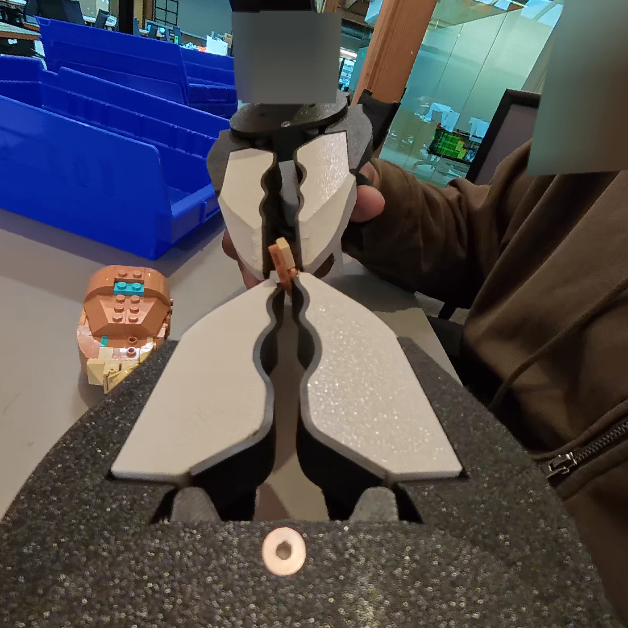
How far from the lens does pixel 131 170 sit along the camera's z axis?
0.856ft

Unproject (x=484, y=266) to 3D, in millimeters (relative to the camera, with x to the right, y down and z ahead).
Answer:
(161, -47, 357)

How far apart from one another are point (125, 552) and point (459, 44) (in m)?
4.89

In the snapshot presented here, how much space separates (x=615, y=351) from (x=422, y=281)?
178mm

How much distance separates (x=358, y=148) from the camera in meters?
0.18

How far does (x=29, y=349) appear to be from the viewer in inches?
7.96

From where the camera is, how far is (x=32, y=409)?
0.17 m

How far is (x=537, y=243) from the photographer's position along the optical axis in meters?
0.30

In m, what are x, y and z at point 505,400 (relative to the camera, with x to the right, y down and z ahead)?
(0.144, 0.065, 0.290)

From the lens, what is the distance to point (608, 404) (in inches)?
8.53

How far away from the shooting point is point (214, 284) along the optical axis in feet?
1.04

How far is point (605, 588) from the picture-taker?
0.618ft

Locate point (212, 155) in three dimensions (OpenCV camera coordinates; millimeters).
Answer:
(-61, -94, 205)

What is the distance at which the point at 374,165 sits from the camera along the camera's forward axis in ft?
1.03

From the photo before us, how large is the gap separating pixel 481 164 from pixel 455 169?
3.67m

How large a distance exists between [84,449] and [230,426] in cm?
2.7

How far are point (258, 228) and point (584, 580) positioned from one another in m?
0.14

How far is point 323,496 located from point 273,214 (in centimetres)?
14.7
